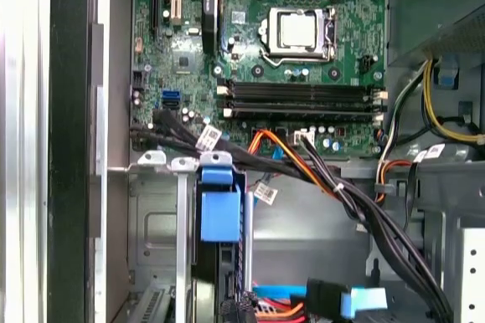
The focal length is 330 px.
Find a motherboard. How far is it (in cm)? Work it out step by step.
Position in the image: (242, 57)
Edges: (133, 68), (384, 68)
Size in pixels = 384 - 133 = 251 px
Physical size ≈ 24.5 cm
Distance from the camera = focal length * physical size / size in pixels = 330 * 24.5 / 251 = 32.2 cm
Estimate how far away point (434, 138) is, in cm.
33.3
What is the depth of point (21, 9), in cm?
32.9
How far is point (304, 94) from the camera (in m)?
0.31
